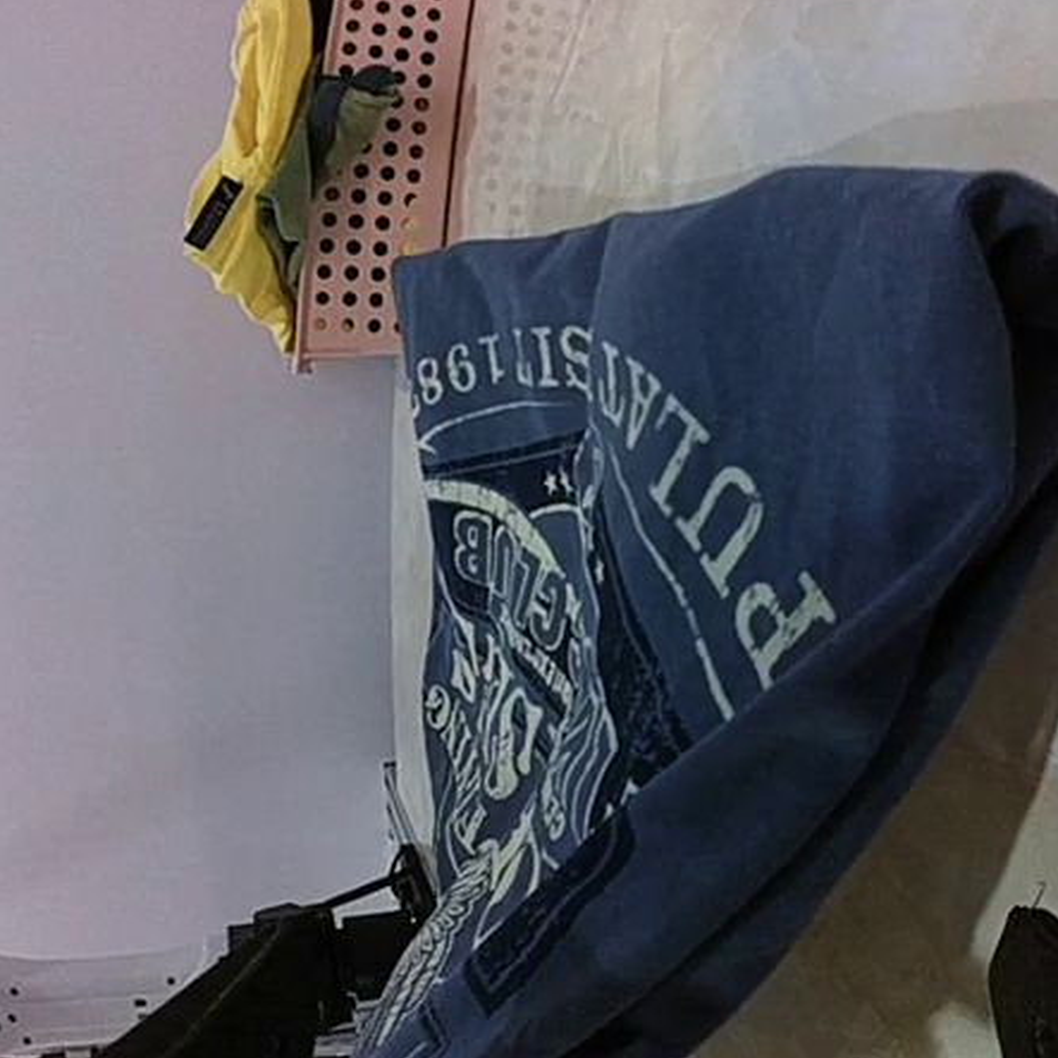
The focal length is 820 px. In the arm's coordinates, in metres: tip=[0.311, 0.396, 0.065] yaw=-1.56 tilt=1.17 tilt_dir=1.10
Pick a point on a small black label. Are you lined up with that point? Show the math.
Small black label: pixel (225, 192)
Going straight down, the gripper lands at: (753, 952)
Error right in the image ≈ -0.306 m
Error up in the image ≈ 0.242 m
Image right, in the arm's axes = (cos(yaw), sin(yaw)) = (cos(-1.56), sin(-1.56)) = (0.011, -1.000)
Image up, in the arm's axes = (-sin(yaw), cos(yaw)) = (1.000, 0.011)
Move = error right × image right + error up × image up = -0.306 × (0.011, -1.000) + 0.242 × (1.000, 0.011) = (0.239, 0.309) m
New position = tip + move = (0.311, 0.396) + (0.239, 0.309) = (0.550, 0.705) m
Distance to move = √(0.239² + 0.309²) = 0.391 m
Lined up (within 0.02 m)? 0.391 ≥ 0.02, so no
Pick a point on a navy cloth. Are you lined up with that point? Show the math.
Navy cloth: pixel (755, 443)
Going straight down, the gripper lands at: (753, 952)
Error right in the image ≈ -0.009 m
Error up in the image ≈ 0.068 m
Image right, in the arm's axes = (cos(yaw), sin(yaw)) = (cos(-1.56), sin(-1.56)) = (0.011, -1.000)
Image up, in the arm's axes = (-sin(yaw), cos(yaw)) = (1.000, 0.011)
Move = error right × image right + error up × image up = -0.009 × (0.011, -1.000) + 0.068 × (1.000, 0.011) = (0.068, 0.010) m
New position = tip + move = (0.311, 0.396) + (0.068, 0.010) = (0.379, 0.406) m
Distance to move = √(0.068² + 0.010²) = 0.069 m
Lined up (within 0.02 m)? 0.069 ≥ 0.02, so no
